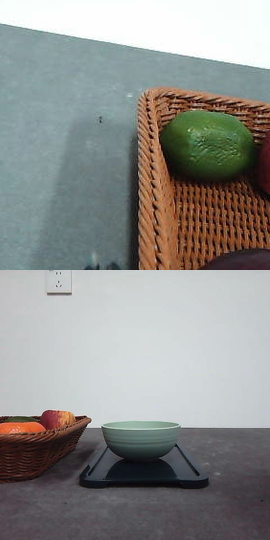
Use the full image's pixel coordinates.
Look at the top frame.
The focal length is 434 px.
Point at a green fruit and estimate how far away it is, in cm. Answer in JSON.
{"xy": [207, 145], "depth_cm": 34.1}
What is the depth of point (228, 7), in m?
0.68
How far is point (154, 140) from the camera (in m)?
0.31
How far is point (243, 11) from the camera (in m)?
0.68
